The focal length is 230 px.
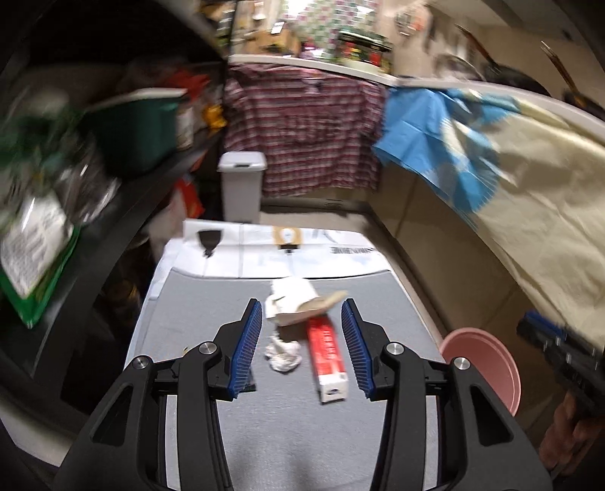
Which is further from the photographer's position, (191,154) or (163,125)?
(191,154)

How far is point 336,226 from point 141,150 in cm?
103.2

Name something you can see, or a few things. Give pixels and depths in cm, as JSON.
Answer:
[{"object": "grey pedal bin", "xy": [242, 185], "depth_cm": 93.3}, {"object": "white paper sheet", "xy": [280, 253], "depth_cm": 46.9}, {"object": "grey table", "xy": [303, 434], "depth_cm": 20.4}, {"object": "torn pale carton", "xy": [297, 304], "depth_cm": 30.3}, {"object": "crumpled white tissue", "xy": [283, 353], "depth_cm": 27.9}]

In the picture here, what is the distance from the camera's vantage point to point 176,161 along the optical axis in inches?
17.99

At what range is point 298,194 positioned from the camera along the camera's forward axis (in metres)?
1.217

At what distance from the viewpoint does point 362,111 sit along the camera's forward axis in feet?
3.250

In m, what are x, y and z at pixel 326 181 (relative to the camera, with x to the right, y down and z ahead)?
(0.127, -0.343, 1.206)

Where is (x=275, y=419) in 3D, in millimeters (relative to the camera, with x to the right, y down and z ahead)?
(-33, 204, 217)

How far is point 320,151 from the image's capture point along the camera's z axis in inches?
43.60

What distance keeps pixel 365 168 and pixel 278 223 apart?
1.811ft

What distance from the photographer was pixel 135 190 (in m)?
0.310

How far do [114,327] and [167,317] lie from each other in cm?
20.3

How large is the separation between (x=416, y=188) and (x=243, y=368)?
97.7cm

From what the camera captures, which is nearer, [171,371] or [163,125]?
[171,371]

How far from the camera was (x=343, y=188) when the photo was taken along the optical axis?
128.5 cm

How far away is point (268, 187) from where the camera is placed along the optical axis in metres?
1.154

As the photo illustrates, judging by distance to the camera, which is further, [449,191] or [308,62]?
[308,62]

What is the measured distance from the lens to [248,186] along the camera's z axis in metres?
0.950
